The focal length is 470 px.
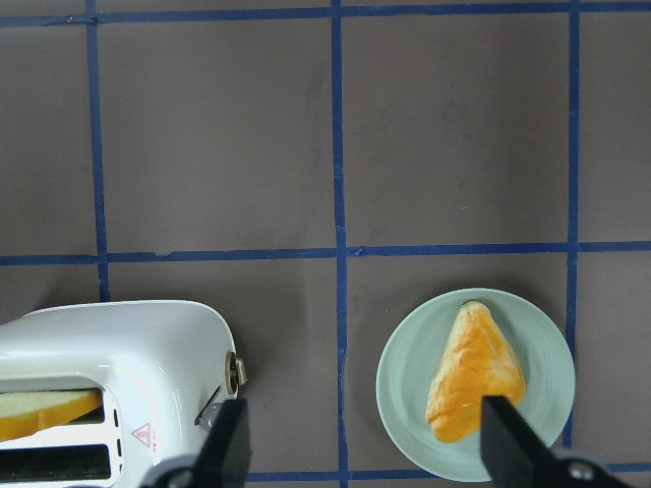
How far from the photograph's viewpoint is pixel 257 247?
0.48m

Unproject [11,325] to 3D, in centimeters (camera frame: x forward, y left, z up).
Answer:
(41.8, 28.6, -7.6)

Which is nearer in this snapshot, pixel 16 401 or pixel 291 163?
pixel 16 401

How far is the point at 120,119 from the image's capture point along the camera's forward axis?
0.47 meters

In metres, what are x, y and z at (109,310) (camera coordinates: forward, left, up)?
(0.450, 0.213, -0.067)

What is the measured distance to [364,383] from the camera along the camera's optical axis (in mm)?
495

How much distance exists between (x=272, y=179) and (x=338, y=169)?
0.223 feet

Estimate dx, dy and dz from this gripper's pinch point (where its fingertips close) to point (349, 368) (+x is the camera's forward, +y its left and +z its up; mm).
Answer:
(334, -8, -74)

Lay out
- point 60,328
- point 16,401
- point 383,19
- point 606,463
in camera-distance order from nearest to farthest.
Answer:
point 16,401 < point 60,328 < point 383,19 < point 606,463

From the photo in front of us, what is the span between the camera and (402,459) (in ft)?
1.65

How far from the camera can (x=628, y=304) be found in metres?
0.49

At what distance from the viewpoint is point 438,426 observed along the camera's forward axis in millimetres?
459

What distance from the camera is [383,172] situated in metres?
0.48

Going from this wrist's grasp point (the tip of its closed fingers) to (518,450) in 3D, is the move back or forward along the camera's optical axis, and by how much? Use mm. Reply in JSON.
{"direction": "back", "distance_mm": 39}

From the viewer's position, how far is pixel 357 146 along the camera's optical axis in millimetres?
475

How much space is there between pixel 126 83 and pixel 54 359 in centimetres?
27.8

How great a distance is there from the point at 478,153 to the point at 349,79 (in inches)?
5.88

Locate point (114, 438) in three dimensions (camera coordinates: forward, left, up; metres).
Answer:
(0.334, 0.155, -0.141)

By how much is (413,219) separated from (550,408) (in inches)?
9.56

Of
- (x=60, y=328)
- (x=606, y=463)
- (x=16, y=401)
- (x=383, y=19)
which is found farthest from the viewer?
(x=606, y=463)

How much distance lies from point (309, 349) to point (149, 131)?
0.28 meters

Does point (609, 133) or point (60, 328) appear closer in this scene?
point (60, 328)

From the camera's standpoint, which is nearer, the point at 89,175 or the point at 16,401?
the point at 16,401

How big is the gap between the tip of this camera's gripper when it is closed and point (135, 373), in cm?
22.7

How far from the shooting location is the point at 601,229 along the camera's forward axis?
18.97 inches

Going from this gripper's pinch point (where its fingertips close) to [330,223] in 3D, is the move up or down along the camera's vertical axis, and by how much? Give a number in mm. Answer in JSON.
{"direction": "up", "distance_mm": 78}

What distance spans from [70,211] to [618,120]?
0.56 meters
